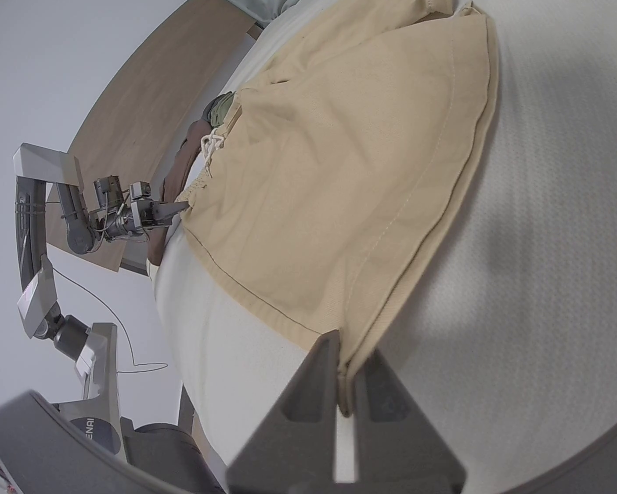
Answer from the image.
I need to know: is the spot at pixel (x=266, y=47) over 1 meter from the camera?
Nope.
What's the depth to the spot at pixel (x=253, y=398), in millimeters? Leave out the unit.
148
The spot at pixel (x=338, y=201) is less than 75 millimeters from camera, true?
Nope.
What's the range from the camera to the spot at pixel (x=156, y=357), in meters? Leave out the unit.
1.002
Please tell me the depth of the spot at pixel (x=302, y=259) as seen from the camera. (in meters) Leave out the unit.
0.150
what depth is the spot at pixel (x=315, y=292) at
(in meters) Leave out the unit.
0.133
